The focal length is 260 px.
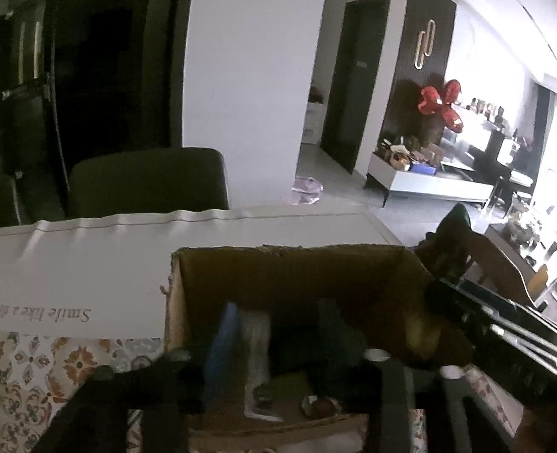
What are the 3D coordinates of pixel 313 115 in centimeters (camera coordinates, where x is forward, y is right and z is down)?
(319.8, 45.9, -145.2)

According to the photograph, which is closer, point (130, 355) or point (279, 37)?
point (130, 355)

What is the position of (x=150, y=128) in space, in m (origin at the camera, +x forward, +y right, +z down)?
(1.190, -0.661, -0.515)

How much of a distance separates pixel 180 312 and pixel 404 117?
2.603 meters

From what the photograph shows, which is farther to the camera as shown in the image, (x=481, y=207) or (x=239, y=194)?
(x=481, y=207)

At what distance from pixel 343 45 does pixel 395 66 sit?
112.5cm

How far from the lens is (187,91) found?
1002mm

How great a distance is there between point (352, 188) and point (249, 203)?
137.6cm

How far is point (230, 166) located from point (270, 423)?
1213mm

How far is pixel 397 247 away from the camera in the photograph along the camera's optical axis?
0.254m

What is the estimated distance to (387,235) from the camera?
0.544 m

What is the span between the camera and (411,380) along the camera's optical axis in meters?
0.064

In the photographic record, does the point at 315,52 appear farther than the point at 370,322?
Yes

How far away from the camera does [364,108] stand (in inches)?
97.56

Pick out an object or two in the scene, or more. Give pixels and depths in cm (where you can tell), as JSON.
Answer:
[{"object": "open cardboard box", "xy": [301, 274], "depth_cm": 24.2}, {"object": "blurred clear snack packet", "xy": [256, 351]}, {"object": "patterned cloth", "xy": [2, 377]}]

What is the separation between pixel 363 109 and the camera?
2.495m

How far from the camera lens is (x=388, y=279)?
274mm

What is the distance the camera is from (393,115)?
2.133m
